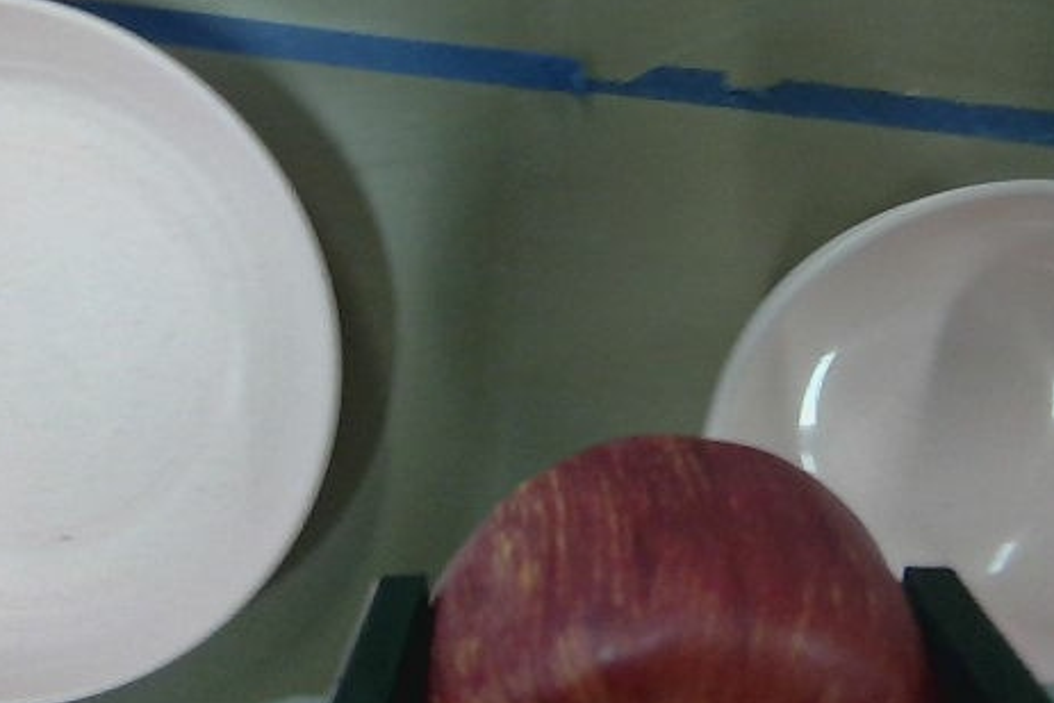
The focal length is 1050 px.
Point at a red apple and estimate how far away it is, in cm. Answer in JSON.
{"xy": [672, 610], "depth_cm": 12.1}
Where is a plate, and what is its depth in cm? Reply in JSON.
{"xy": [96, 340], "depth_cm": 30.7}
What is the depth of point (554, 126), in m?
0.307
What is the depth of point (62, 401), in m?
0.309
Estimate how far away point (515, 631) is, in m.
0.124
